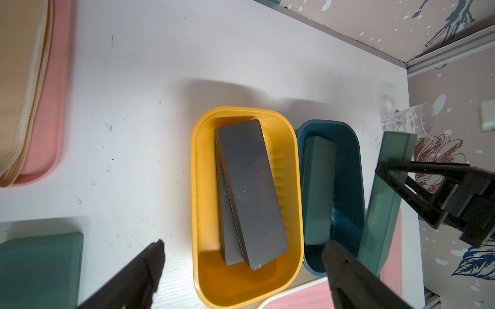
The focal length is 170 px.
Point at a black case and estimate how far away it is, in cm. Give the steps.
Pixel: (239, 139)
Opposite edges: (235, 123), (268, 262)
Span in the image = √((268 - 235)² + (262 - 123)²) = 143 px
Real span ≈ 19.0 cm
Distance from the camera = focal length × real span / span in the image = 170 × 19.0 / 143 = 22.6 cm
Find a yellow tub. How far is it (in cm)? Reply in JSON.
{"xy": [229, 286], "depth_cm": 23.9}
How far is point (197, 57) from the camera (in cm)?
29.1
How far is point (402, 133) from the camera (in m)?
0.210
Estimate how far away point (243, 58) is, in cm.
32.8
